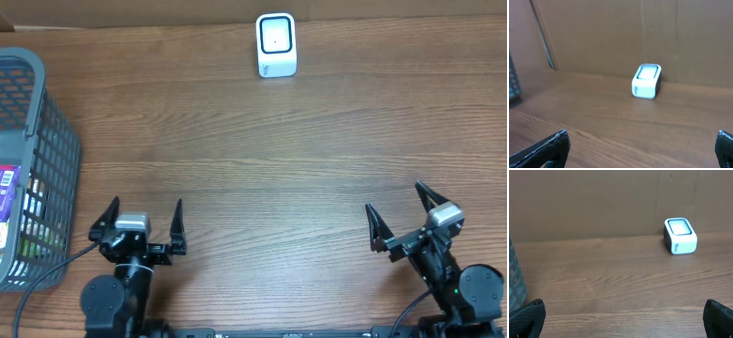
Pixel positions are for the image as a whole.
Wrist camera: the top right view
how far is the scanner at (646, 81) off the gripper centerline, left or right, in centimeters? 1.6 centimeters right to line up with the scanner at (646, 81).
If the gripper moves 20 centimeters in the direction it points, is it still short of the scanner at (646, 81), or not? Yep
